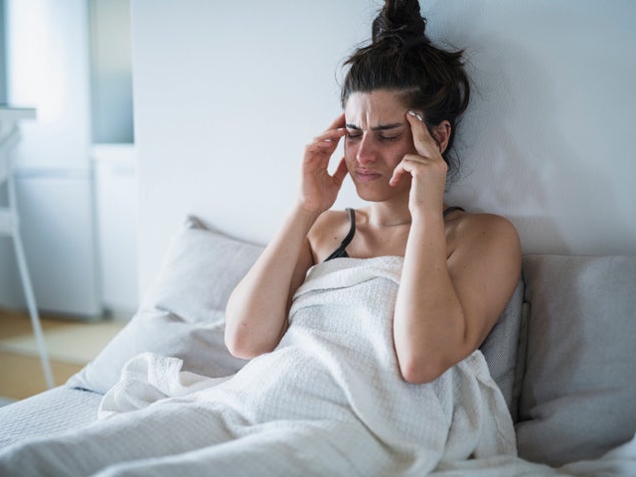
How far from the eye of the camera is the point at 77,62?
3.75 m

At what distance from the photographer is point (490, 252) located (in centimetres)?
143

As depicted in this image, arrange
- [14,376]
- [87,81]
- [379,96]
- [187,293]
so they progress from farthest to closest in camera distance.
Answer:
[87,81]
[14,376]
[187,293]
[379,96]

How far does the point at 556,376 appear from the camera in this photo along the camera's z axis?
4.61 ft

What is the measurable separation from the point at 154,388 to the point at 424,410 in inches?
25.5

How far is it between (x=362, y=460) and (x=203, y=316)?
0.76 meters

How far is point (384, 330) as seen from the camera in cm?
137

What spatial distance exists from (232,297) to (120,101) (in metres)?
2.65

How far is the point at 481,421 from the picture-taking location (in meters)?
1.33

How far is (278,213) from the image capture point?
2.02m

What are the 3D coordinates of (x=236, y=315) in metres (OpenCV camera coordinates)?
(-0.19, 0.17, 1.58)

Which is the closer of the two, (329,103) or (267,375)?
(267,375)

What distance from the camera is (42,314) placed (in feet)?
13.6

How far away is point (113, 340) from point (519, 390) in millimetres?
1063

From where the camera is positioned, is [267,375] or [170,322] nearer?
[267,375]

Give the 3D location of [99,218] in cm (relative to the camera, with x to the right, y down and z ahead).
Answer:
(-120, -11, 386)

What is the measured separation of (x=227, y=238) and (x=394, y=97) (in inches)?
28.1

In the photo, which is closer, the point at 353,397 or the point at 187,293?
the point at 353,397

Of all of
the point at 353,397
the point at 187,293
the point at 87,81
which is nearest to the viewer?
the point at 353,397

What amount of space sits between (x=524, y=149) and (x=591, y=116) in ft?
0.54

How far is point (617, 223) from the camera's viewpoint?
5.16 ft

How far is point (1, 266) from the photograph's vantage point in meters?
4.16

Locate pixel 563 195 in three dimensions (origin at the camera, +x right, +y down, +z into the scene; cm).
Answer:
(57, -10, 162)
